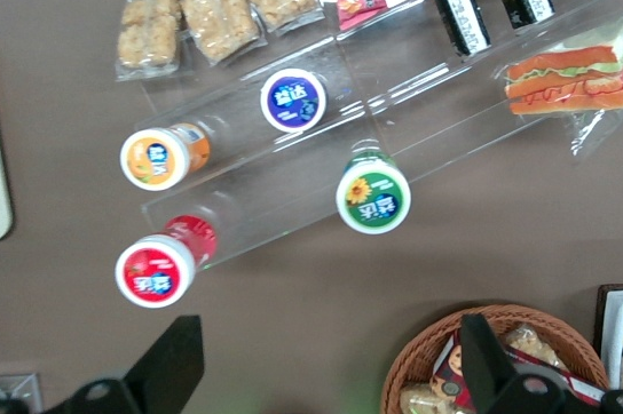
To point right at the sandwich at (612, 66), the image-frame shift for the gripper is up.
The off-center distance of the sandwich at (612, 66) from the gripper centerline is 6.9 inches right.
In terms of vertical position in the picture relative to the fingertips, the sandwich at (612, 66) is further up.
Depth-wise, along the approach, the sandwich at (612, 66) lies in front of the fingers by 6.1 inches.
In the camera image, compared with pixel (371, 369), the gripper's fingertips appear higher.
